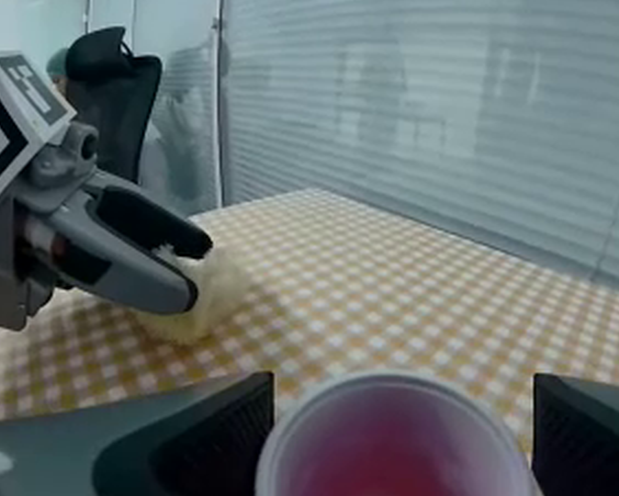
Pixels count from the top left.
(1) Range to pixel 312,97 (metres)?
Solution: 0.616 m.
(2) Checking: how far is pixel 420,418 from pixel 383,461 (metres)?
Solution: 0.017 m.
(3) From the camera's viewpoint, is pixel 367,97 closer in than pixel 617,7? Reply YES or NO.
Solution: NO.
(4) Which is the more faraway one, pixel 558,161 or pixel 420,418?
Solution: Pixel 558,161.
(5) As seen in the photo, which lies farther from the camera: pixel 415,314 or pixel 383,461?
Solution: Pixel 415,314.
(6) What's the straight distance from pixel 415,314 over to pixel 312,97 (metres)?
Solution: 0.501 m.
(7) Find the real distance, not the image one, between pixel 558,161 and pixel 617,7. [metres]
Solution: 0.195 m.
